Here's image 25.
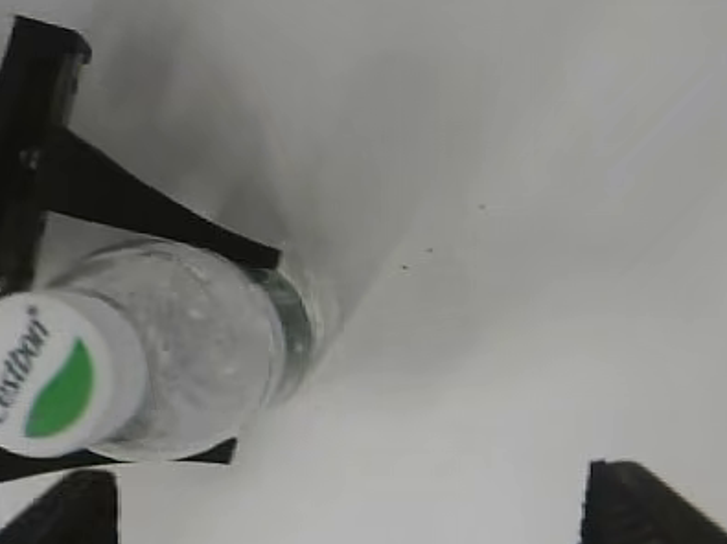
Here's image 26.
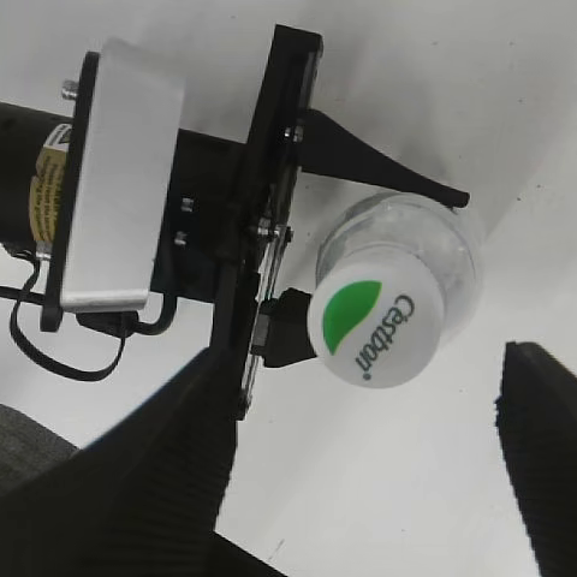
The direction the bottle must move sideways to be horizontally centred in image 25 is right.
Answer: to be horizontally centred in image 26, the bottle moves left.
